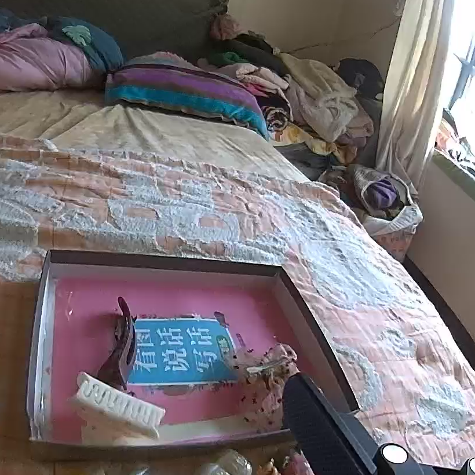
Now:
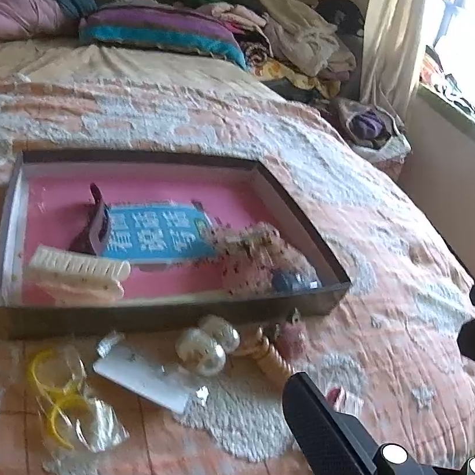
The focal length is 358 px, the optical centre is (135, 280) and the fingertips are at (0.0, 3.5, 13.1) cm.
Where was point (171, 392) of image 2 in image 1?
out of view
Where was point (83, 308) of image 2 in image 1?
[114, 446]
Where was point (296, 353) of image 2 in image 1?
out of view
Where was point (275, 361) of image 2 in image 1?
out of view
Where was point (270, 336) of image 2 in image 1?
[279, 465]
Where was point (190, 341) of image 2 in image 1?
out of view
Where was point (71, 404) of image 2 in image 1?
out of view
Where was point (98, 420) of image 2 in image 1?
out of view
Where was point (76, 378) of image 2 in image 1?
out of view
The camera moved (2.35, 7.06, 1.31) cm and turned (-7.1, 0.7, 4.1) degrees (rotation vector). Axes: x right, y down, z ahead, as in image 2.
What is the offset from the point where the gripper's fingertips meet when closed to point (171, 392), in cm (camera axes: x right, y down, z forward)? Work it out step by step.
In image 1: out of view, so can't triangulate
Depth by eye ≈ 22.6 cm
Right of the camera ≈ 2.4 cm
Down from the camera ≈ 7.3 cm
Offset = (right, down, depth) - fingertips = (2.4, 7.3, 22.6) - (0.0, 3.5, 13.1) = (2.4, 3.8, 9.5) cm
Would closing now pinch that exact spot? no
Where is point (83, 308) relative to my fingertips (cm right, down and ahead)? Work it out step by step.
In image 1: (114, 446)
Lens distortion: too large to triangulate
Depth by eye ≈ 23.1 cm
Right of the camera = (x - centre x) × depth / focal length = (83 - 135) × 23.1 / 358 = -3.4 cm
Down from the camera = (y - centre y) × depth / focal length = (308 - 280) × 23.1 / 358 = 1.8 cm
Offset = (right, down, depth) - fingertips = (-3.4, 1.8, 23.1) - (0.0, 3.5, 13.1) = (-3.4, -1.7, 10.0) cm
Would closing now pinch that exact spot? no
